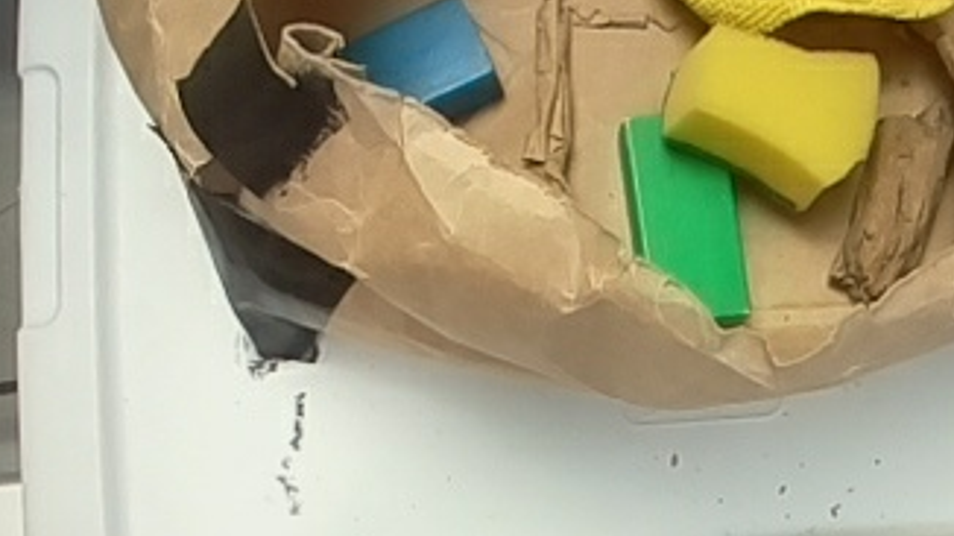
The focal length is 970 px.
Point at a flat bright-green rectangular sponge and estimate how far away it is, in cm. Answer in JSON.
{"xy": [686, 215], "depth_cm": 26.8}
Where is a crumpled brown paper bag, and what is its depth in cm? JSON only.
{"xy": [452, 256], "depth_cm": 16.8}
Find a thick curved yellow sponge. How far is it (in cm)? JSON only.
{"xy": [774, 103], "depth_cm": 25.1}
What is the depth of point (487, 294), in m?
0.172
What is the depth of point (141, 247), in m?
0.291
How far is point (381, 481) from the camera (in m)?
0.282
